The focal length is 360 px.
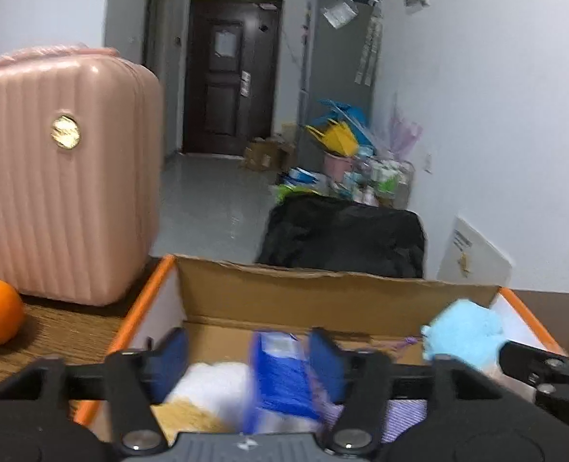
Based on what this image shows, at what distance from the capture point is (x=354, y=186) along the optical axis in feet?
7.09

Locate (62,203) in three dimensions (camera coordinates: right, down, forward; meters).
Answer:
(-0.184, -0.025, 0.259)

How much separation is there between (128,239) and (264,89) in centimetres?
438.4

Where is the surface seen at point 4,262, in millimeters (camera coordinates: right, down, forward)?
(-275, 29, 275)

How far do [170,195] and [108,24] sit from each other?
61.82 inches

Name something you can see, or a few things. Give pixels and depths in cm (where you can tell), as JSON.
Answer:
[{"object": "blue tissue pack", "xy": [282, 381]}, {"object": "open cardboard box", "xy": [327, 295], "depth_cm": 31.5}, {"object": "pink ribbed suitcase", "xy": [29, 194], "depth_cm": 25.3}]

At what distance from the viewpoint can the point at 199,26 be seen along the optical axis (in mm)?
3936

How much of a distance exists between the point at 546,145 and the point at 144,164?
1046 mm

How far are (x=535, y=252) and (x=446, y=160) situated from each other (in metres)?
0.72

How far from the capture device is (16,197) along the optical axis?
0.827 feet

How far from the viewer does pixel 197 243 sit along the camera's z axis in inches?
89.53

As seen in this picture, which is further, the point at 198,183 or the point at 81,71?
the point at 198,183

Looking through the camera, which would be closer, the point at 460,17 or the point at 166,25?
the point at 460,17

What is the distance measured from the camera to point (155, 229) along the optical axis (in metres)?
0.39

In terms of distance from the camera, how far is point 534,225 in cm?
87.2

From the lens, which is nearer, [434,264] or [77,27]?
[434,264]

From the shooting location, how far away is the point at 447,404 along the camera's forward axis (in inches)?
2.80

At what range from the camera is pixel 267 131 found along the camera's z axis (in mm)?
4518
